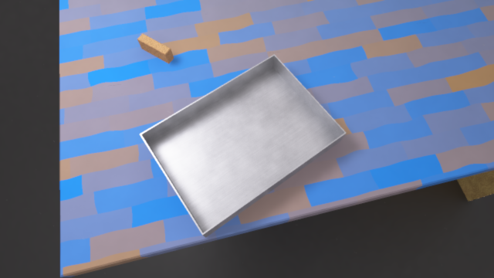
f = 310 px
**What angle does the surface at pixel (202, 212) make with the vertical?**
90 degrees

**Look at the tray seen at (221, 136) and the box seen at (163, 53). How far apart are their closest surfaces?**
10cm

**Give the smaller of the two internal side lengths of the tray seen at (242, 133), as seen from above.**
16cm

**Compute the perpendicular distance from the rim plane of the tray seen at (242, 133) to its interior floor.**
3cm

